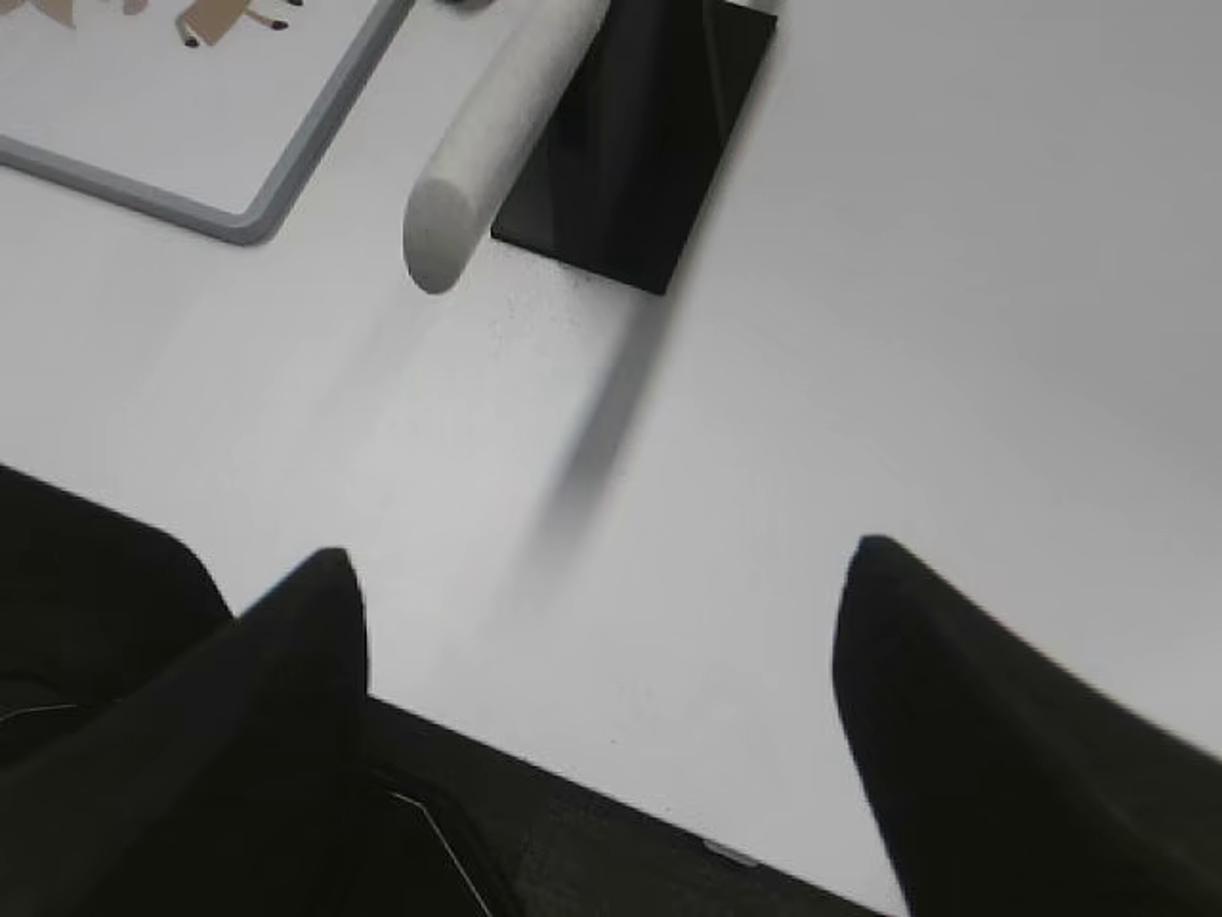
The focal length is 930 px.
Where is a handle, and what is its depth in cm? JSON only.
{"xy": [472, 170], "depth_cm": 21.6}
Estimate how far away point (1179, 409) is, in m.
0.367
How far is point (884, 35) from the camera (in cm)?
43.4
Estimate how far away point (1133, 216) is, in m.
0.400
